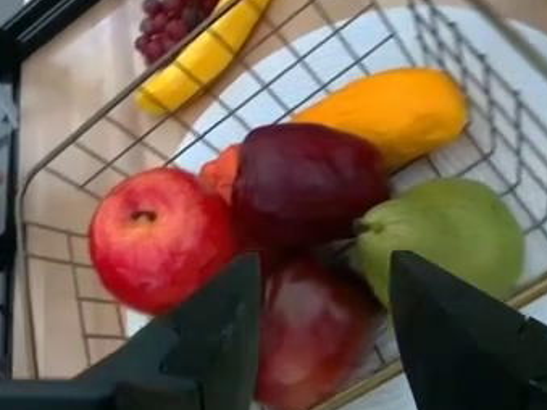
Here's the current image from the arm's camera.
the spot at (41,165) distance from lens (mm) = 337
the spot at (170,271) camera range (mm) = 257
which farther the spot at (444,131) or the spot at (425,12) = spot at (425,12)
